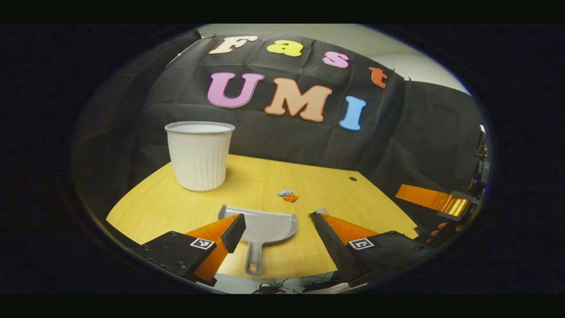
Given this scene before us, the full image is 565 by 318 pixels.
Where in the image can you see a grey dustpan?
[264,227]

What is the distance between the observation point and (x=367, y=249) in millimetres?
54

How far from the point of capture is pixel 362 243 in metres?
0.062

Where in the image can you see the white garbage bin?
(200, 154)

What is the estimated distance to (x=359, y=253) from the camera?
52 millimetres

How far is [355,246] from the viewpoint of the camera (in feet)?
0.199

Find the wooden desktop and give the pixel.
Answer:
(176,208)

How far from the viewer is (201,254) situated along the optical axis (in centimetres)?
5.0

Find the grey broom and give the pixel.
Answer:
[321, 211]
